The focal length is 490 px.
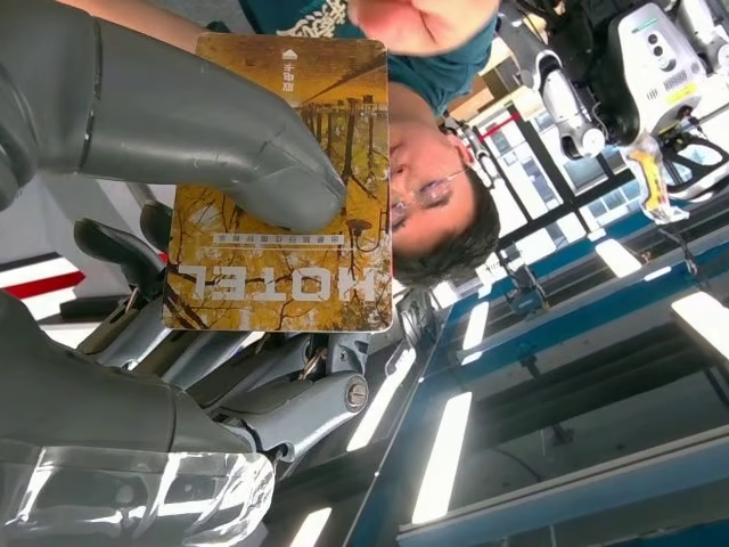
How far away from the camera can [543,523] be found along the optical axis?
2.356 metres

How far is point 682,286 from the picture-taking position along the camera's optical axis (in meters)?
3.881

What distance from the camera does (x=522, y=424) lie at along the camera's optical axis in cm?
355.2

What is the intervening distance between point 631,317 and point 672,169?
2565 mm

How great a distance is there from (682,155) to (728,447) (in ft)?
4.133

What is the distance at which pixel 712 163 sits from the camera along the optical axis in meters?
1.722

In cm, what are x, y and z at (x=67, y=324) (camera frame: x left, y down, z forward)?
(79.2, 13.5, 124.5)

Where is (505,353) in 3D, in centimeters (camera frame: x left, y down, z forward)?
(-119.7, 69.1, 430.2)

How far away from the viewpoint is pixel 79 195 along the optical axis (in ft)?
4.632

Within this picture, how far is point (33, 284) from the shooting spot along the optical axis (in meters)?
1.326

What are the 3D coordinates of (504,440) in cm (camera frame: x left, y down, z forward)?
(-99.6, 120.2, 358.7)

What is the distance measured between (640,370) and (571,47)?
2.371 m

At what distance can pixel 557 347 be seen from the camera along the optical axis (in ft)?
13.938

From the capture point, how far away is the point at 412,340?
5173 mm

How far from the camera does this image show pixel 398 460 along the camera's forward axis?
3.312 m
